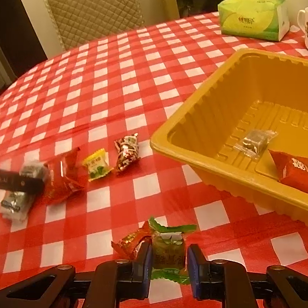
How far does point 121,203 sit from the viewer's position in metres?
0.274

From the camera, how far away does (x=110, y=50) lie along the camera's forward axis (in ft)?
2.046

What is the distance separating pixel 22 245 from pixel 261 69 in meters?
0.369

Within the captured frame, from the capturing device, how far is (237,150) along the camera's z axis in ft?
0.929

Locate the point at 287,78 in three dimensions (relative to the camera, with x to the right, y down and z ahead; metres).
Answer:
(0.168, -0.102, 0.297)

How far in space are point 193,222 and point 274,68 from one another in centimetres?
22.3

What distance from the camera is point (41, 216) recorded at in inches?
11.41

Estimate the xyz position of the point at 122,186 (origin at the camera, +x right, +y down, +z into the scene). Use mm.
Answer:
(-35, 35, 290)

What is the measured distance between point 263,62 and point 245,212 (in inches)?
7.99

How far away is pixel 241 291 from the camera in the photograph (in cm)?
6.8

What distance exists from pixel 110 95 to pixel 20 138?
0.587 feet

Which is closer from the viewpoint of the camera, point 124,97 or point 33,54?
point 124,97

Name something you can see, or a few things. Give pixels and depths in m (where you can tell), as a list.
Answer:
- small green-wrapped candy (168,254): 0.133 m
- small red-wrapped candy (129,243)
- orange plastic tray (205,126): 0.268 m
- red packet (293,168): 0.208 m
- green tissue box (252,15): 0.459 m

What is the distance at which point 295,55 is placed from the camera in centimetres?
41.8

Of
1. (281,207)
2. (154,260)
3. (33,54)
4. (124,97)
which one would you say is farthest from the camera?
(33,54)

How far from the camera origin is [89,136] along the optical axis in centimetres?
36.7

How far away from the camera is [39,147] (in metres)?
0.385

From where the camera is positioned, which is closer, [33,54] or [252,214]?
[252,214]
